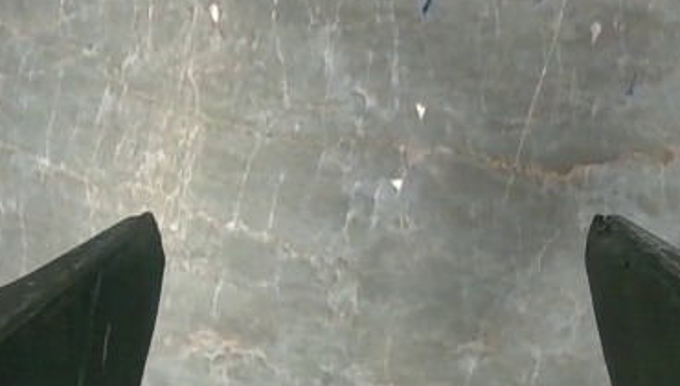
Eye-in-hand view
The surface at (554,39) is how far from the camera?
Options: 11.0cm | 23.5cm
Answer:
23.5cm
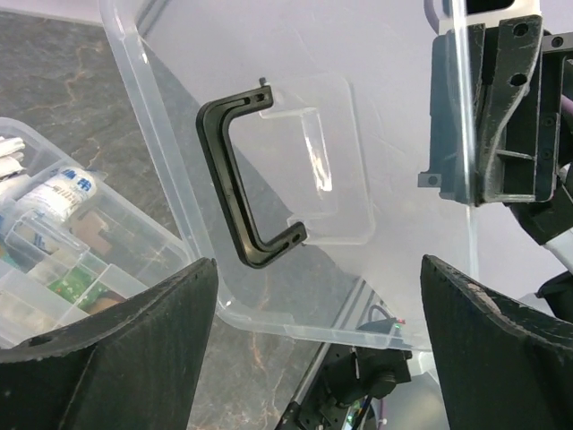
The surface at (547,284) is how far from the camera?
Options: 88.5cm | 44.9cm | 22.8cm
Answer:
44.9cm
